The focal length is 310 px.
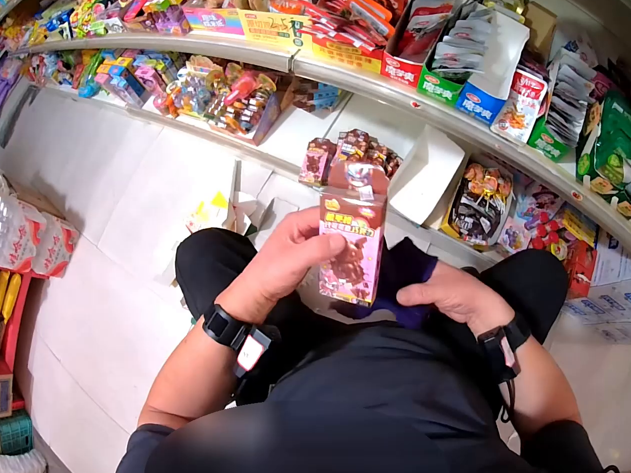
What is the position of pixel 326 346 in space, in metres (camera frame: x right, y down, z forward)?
(0.014, 0.160, 0.428)

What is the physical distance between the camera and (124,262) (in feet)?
3.315

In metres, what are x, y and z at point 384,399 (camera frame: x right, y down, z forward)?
(0.064, 0.156, 0.260)

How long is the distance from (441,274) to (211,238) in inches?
13.92

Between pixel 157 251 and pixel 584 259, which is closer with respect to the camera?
pixel 584 259

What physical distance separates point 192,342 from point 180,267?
19.7 cm

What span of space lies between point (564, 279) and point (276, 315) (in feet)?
1.741

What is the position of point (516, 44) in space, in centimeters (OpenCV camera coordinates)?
(35.2, -36.0, 38.7)

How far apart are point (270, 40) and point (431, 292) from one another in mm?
535

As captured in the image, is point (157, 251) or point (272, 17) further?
point (157, 251)

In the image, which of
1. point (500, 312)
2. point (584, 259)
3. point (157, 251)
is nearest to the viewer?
point (500, 312)

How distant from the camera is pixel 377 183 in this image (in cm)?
27.8

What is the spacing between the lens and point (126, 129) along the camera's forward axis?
1244mm

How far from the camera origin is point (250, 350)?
1.028 feet

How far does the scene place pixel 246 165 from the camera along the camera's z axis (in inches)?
43.44

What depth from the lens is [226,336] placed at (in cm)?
32.2

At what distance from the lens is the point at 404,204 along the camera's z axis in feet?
2.676

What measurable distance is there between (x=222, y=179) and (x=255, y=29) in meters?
0.599

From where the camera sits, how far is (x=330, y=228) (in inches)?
11.78

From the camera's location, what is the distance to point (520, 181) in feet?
2.807

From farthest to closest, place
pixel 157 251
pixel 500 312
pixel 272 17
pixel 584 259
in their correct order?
pixel 157 251, pixel 584 259, pixel 272 17, pixel 500 312

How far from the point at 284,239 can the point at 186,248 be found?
264 millimetres

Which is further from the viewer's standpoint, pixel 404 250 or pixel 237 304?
pixel 404 250
